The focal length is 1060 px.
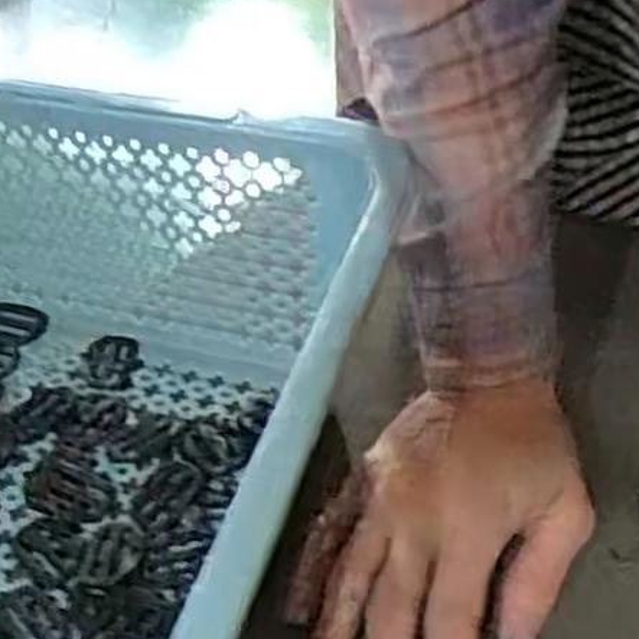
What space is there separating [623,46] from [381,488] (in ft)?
0.77

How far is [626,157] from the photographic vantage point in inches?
21.81

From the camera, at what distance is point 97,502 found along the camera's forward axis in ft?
1.45

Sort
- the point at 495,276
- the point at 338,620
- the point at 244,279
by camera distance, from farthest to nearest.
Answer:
the point at 244,279
the point at 495,276
the point at 338,620

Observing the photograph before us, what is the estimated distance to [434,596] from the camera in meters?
0.38

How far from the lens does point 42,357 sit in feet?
1.65

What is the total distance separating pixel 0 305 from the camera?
525 mm

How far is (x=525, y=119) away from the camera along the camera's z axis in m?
0.42

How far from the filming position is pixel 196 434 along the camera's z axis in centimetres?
46.1

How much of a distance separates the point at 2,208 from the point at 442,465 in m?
0.24

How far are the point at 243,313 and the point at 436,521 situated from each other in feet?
0.48

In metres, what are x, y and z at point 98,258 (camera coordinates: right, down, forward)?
(-0.104, -0.029, 0.497)

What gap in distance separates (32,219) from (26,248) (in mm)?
19

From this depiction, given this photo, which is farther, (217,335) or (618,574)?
(217,335)

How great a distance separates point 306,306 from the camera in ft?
1.56

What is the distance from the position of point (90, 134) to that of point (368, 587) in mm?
229

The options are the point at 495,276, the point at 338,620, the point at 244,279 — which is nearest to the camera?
the point at 338,620

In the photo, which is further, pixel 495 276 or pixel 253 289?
pixel 253 289

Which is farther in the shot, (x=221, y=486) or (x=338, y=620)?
(x=221, y=486)

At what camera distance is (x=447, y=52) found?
16.35 inches

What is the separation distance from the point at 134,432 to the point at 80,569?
7.2cm

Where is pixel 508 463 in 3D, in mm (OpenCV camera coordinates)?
(72, 55, 409)

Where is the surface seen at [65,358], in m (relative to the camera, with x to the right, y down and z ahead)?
(-0.122, 0.019, 0.503)
